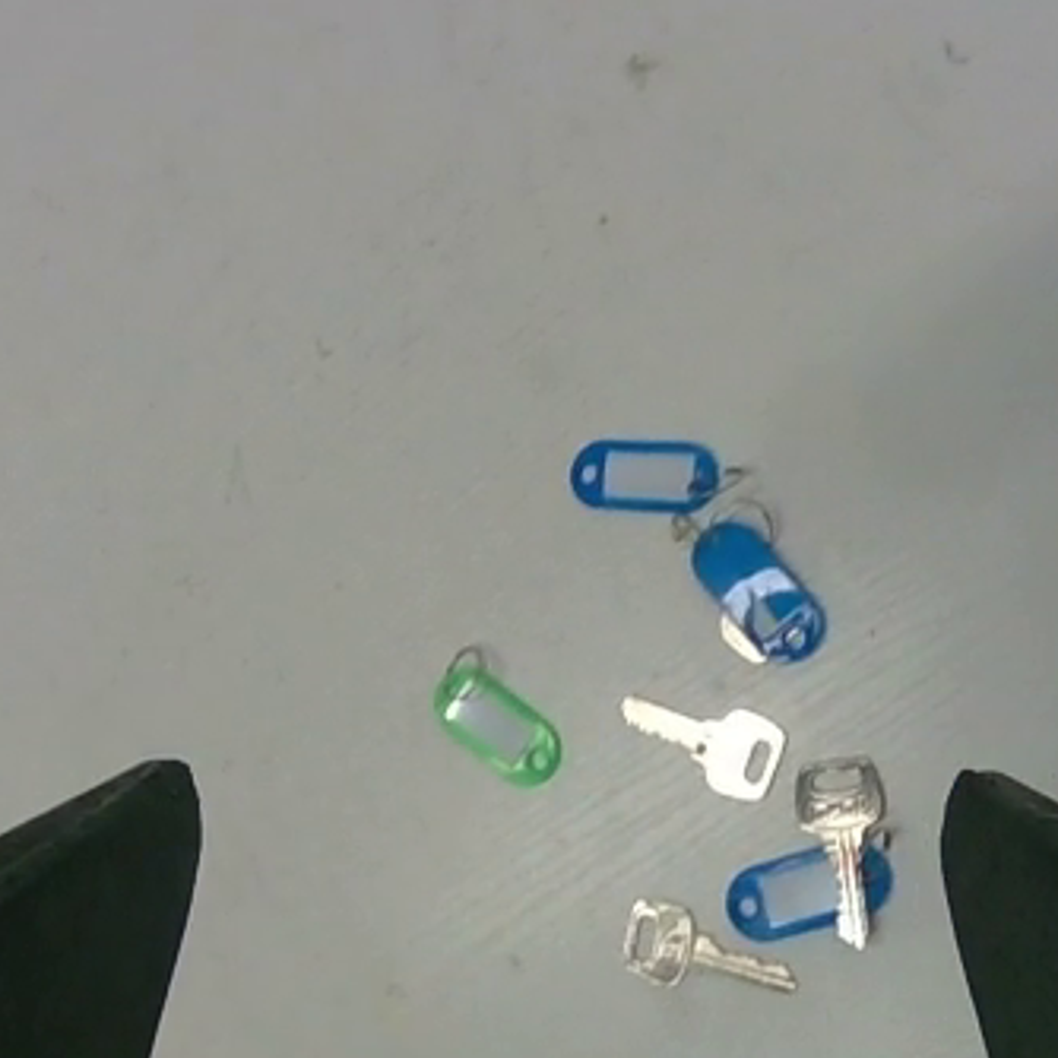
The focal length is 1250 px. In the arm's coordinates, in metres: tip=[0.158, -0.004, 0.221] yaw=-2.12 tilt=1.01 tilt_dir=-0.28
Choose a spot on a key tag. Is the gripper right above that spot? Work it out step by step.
Key tag: pixel (483, 714)
Where the gripper would land: (885, 767)
Error right in the picture: about -0.128 m
Error up in the picture: about 0.016 m
Picture right, in the arm's axes = (cos(yaw), sin(yaw)) = (cos(-2.12), sin(-2.12)) = (-0.522, -0.853)
Picture up, in the arm's axes = (-sin(yaw), cos(yaw)) = (0.853, -0.522)
Move = error right * picture right + error up * picture up = -0.128 * (-0.522, -0.853) + 0.016 * (0.853, -0.522) = (0.080, 0.101) m
New position = tip + move = (0.158, -0.004) + (0.080, 0.101) = (0.238, 0.097) m
Distance to move = sqrt(0.080^2 + 0.101^2) = 0.129 m
Lined up (within 0.02 m)? 0.129 >= 0.02, so no
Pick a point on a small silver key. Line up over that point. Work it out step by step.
Small silver key: pixel (666, 945)
Where the gripper would land: (885, 767)
Error right in the picture: about -0.066 m
Error up in the picture: about -0.053 m
Picture right, in the arm's axes = (cos(yaw), sin(yaw)) = (cos(-2.12), sin(-2.12)) = (-0.522, -0.853)
Picture up, in the arm's axes = (-sin(yaw), cos(yaw)) = (0.853, -0.522)
Move = error right * picture right + error up * picture up = -0.066 * (-0.522, -0.853) + (-0.053) * (0.853, -0.522) = (-0.011, 0.084) m
New position = tip + move = (0.158, -0.004) + (-0.011, 0.084) = (0.147, 0.080) m
Distance to move = sqrt((-0.011)^2 + 0.084^2) = 0.085 m
Lined up already (within 0.02 m)? 0.085 >= 0.02, so no
